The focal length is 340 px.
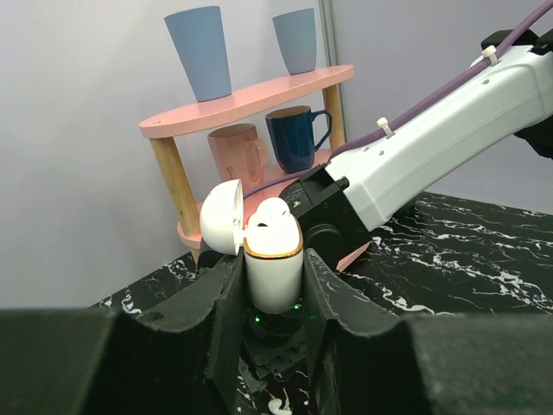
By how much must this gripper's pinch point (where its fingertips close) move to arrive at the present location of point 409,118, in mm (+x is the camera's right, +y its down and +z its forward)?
(110, -95, 124)

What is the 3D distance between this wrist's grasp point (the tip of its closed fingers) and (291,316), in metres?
0.185

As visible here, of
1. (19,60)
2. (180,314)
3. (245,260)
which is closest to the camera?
(180,314)

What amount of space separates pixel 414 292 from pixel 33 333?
0.614 m

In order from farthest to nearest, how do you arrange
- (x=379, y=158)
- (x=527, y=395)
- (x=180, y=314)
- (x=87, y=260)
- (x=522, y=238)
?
(x=87, y=260) → (x=522, y=238) → (x=379, y=158) → (x=180, y=314) → (x=527, y=395)

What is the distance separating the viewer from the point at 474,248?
64.4cm

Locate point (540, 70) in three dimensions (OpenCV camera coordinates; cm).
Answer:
(18.6, -9.9, 23.6)

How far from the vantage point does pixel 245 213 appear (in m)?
0.527

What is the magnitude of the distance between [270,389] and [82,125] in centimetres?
57.1

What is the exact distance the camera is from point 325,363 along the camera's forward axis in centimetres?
7.2

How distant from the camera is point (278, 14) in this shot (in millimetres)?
858

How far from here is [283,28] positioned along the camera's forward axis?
1.997 ft

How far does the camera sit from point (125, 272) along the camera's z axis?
761mm

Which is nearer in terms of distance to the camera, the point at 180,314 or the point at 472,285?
the point at 180,314

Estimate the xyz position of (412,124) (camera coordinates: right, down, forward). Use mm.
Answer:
(106, -67, 264)

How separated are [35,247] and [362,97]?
0.893 m

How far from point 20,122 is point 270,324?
563 millimetres

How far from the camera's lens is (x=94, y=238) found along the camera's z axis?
698mm

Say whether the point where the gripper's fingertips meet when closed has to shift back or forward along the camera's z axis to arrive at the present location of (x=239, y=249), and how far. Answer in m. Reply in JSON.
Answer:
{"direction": "back", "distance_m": 0.018}

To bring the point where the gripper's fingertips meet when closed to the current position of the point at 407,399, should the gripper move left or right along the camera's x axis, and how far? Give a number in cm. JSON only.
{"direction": "right", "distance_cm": 1.7}

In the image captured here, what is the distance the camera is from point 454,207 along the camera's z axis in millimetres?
793

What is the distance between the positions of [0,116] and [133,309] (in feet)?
1.367

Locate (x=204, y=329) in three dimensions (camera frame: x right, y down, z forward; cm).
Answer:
(-1.3, 2.2, 6.1)

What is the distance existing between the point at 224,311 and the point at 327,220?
0.630 feet

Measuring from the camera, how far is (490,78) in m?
0.247

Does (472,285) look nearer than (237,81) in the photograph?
Yes

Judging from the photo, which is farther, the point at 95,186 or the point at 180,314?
the point at 95,186
